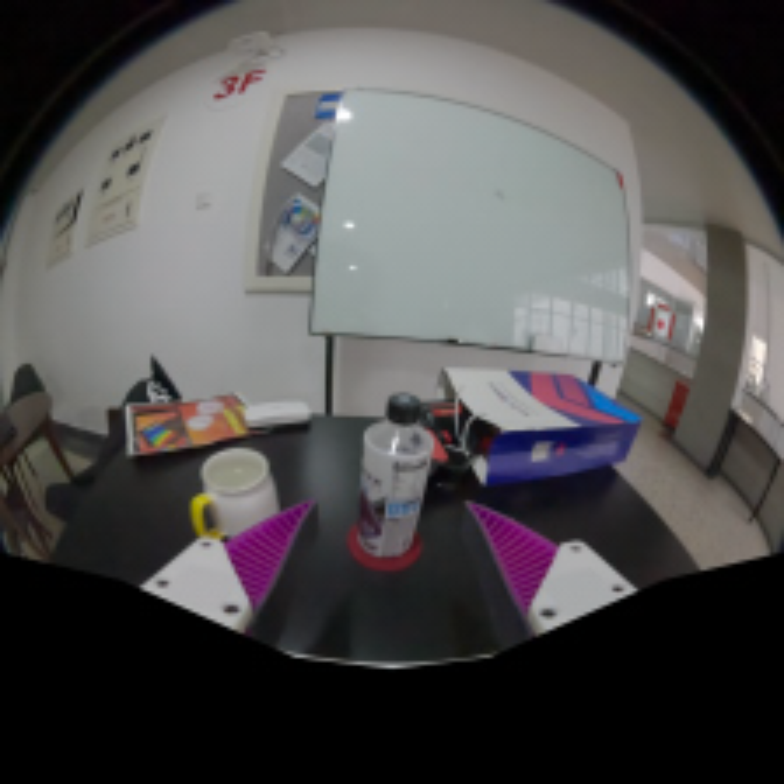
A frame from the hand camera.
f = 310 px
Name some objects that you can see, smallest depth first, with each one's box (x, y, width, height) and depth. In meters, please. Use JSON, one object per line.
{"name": "white plastic object", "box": [140, 539, 112, 95], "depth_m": 0.068}
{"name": "white plastic object", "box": [528, 542, 109, 92], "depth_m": 0.069}
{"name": "clear plastic bottle", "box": [357, 392, 77, 164], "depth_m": 0.260}
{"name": "red round coaster", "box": [346, 525, 78, 45], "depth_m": 0.320}
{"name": "white mug", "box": [189, 448, 91, 91], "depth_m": 0.326}
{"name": "blue cardboard box", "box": [441, 368, 199, 118], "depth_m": 0.462}
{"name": "colorful magazine", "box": [126, 396, 122, 59], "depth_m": 0.462}
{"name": "white plastic object", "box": [245, 402, 67, 25], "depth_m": 0.538}
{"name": "black and red object", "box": [420, 399, 77, 77], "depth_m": 0.555}
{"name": "whiteboard", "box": [312, 91, 318, 269], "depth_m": 0.796}
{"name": "white plastic object", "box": [196, 192, 18, 18], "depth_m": 0.977}

